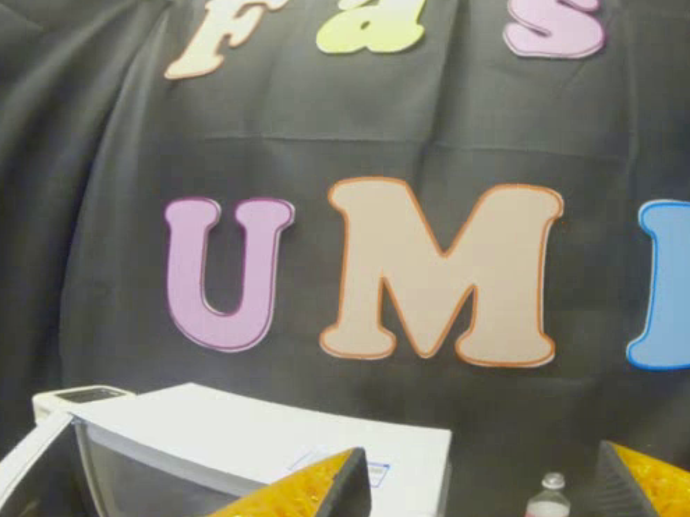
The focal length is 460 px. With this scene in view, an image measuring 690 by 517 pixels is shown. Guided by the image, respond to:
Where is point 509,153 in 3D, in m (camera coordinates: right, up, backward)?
(0.258, 0.195, -0.666)

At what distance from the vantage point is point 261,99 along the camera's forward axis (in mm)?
828

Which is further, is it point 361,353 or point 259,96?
point 259,96

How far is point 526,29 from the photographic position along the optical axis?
68.8cm

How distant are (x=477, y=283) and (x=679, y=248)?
0.340m

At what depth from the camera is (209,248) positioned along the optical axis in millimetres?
811

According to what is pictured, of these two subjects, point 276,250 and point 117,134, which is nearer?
point 276,250

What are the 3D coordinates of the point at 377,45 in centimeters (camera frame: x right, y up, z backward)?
(3.5, 46.4, -77.4)

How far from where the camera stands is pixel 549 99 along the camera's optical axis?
2.148 feet

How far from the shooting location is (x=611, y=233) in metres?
0.599

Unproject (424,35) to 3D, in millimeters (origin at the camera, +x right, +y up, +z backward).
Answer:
(122, 484, -749)

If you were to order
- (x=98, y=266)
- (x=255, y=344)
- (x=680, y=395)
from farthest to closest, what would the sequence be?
(x=98, y=266) > (x=255, y=344) > (x=680, y=395)

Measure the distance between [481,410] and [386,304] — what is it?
0.242m

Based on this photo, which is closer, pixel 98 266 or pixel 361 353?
pixel 361 353

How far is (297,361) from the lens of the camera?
737 millimetres

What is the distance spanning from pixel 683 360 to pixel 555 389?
8.84 inches

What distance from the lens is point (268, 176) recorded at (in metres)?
0.792

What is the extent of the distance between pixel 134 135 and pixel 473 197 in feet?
2.561

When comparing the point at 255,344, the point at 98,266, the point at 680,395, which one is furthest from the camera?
the point at 98,266

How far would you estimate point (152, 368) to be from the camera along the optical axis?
831 millimetres

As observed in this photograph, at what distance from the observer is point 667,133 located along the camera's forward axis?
1.884 feet

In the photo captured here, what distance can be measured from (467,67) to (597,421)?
729 millimetres

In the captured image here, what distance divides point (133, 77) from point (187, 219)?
51.9cm
